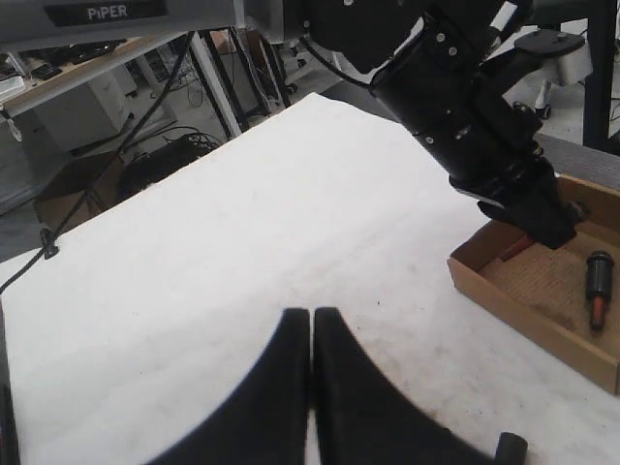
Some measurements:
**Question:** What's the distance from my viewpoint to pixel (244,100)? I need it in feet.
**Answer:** 8.4 ft

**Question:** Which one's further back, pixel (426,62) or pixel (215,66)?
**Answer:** pixel (215,66)

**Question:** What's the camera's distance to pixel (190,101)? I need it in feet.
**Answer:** 10.1 ft

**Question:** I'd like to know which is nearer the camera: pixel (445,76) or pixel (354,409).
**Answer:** pixel (354,409)

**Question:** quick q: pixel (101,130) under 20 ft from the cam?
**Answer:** yes

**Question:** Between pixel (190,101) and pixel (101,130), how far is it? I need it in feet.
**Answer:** 1.9 ft

